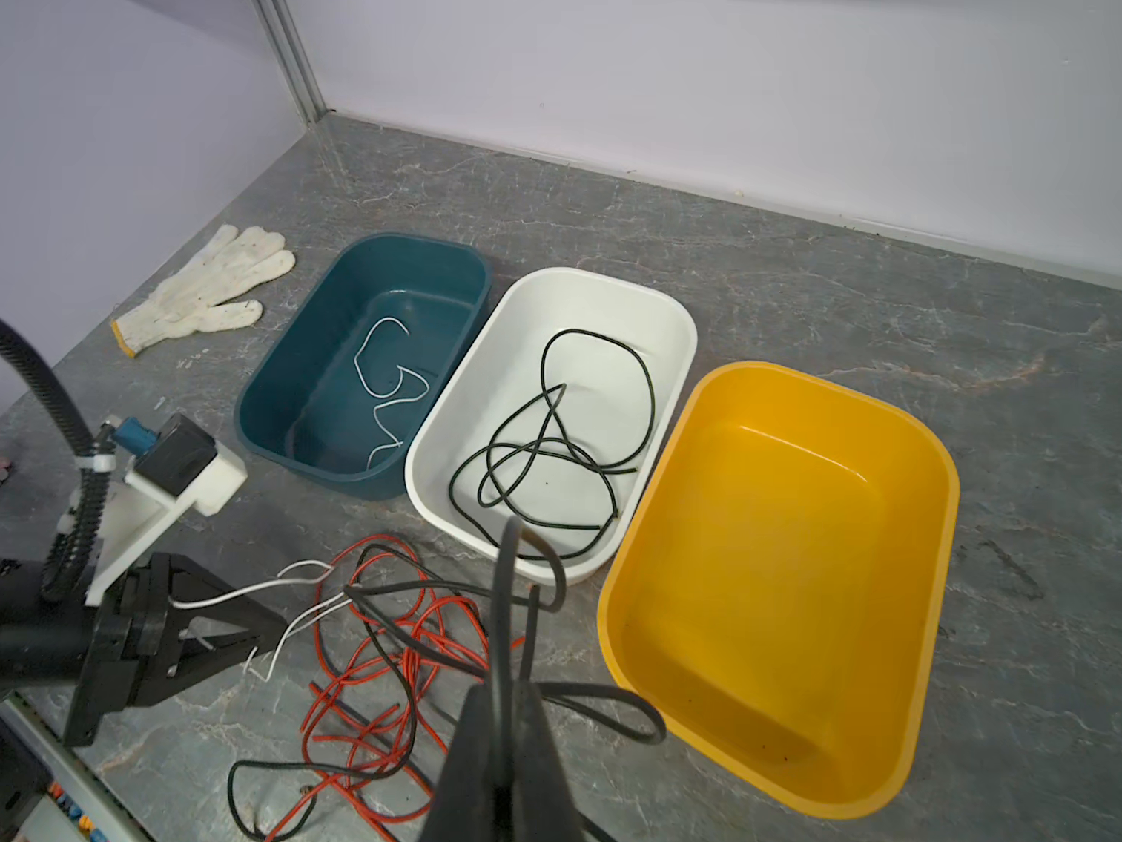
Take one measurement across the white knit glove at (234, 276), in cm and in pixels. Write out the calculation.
Actual span ≈ 17.8 cm
Edge pixels: (163, 339), (281, 236)
Apparent span = √((281 - 163)² + (339 - 236)²) = 157 px
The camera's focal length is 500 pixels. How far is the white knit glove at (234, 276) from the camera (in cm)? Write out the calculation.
Depth = focal length × actual span / apparent span = 500 × 17.8 / 157 = 56.7 cm
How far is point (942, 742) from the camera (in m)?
0.30
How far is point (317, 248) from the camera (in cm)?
60.5
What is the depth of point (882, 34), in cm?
42.5
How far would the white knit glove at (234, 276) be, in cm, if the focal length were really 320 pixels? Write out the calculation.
Depth = focal length × actual span / apparent span = 320 × 17.8 / 157 = 36.3 cm
